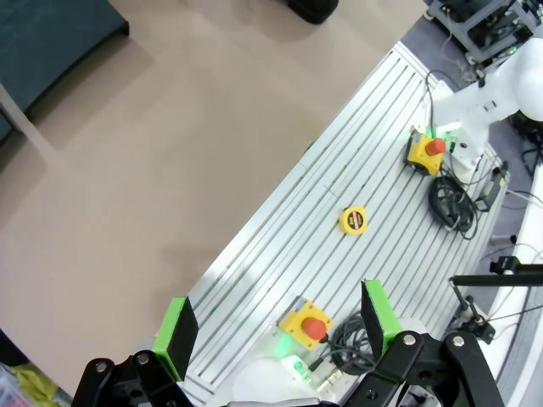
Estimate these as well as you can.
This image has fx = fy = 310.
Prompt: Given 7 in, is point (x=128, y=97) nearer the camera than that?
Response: no

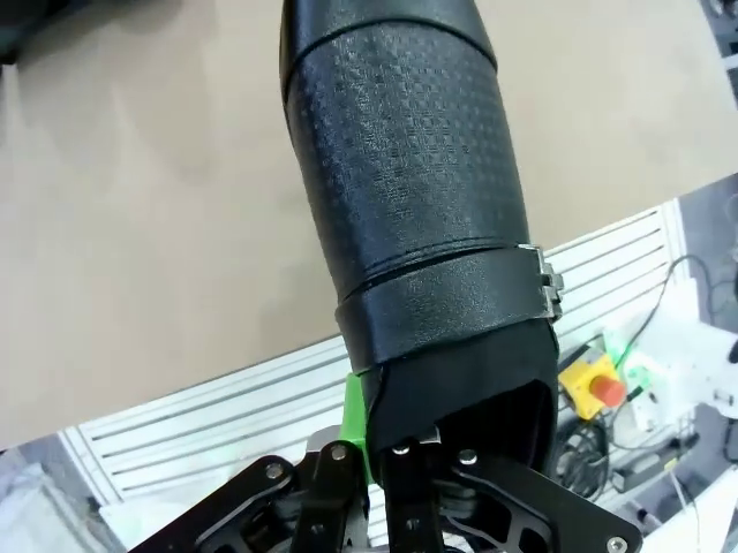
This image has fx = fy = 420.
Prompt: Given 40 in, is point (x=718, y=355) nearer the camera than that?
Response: yes

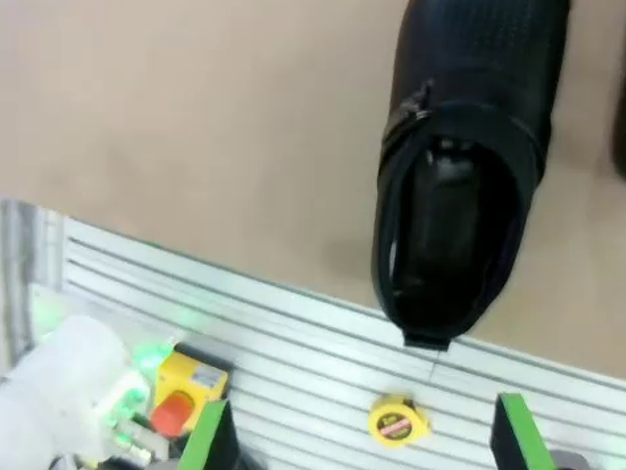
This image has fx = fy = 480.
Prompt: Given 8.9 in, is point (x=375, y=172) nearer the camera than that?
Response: no

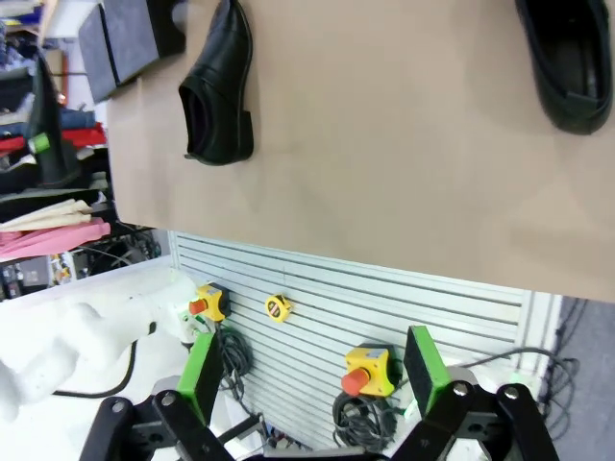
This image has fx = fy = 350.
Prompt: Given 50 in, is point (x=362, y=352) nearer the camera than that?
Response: yes

